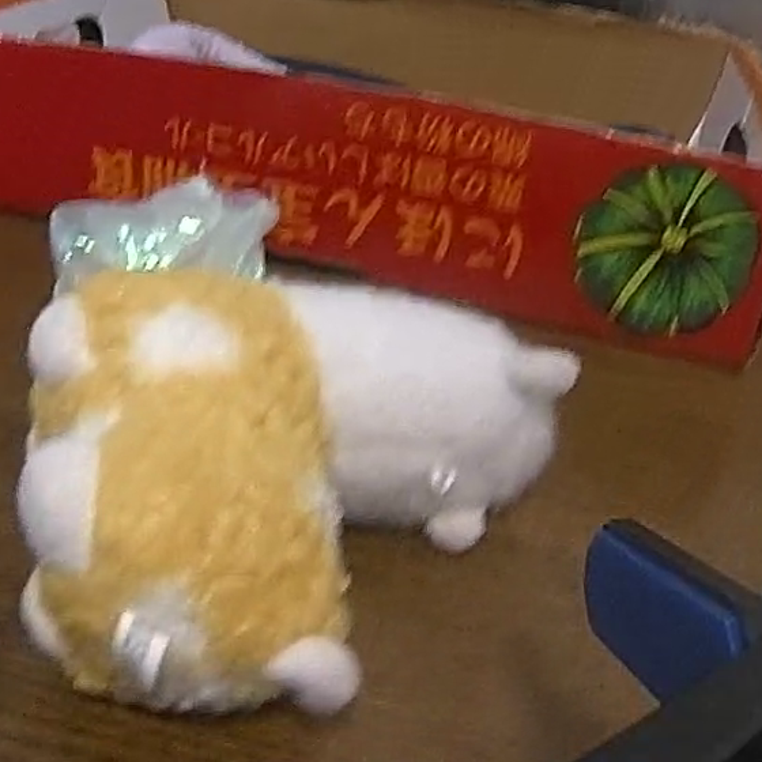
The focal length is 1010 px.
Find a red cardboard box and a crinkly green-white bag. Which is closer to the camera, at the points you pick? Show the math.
Red cardboard box: at (351, 192), depth: about 32.8 cm
Crinkly green-white bag: at (159, 234), depth: about 24.7 cm
Depths: 24.7 < 32.8
Closer: crinkly green-white bag
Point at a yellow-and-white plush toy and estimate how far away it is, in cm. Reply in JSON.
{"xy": [245, 464], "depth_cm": 17.0}
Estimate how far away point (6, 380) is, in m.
0.281
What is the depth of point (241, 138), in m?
0.334
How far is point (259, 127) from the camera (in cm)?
32.9
